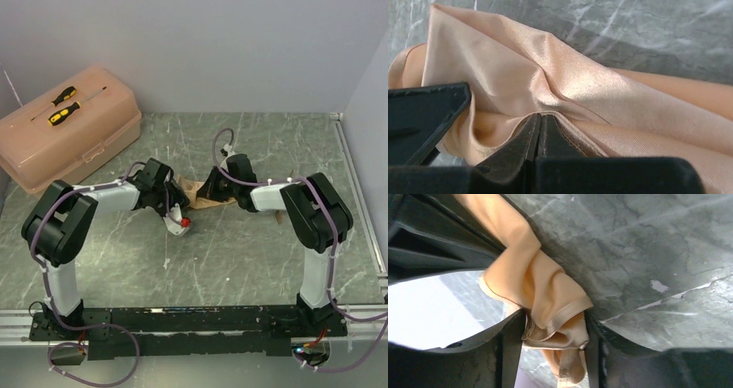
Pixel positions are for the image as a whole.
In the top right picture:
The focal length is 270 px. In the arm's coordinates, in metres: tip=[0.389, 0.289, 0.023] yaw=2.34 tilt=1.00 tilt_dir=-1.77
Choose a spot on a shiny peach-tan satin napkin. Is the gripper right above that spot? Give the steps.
Shiny peach-tan satin napkin: at (522, 72)
Spot straight below the gripper: (558, 116)
Error right in the image ≈ -0.011 m
Error up in the image ≈ 0.026 m
Image right, in the arm's axes = (cos(yaw), sin(yaw)) = (cos(2.34), sin(2.34)) = (-0.696, 0.718)
Image up, in the arm's axes = (-sin(yaw), cos(yaw)) = (-0.718, -0.696)
Move = error right × image right + error up × image up = -0.011 × (-0.696, 0.718) + 0.026 × (-0.718, -0.696) = (-0.011, -0.026) m
Goal = tip + move = (0.389, 0.289) + (-0.011, -0.026) = (0.378, 0.263) m
Length of the move = √((-0.011)² + (-0.026)²) = 0.028 m
Lined up (within 0.02 m)? 0.028 ≥ 0.02, so no
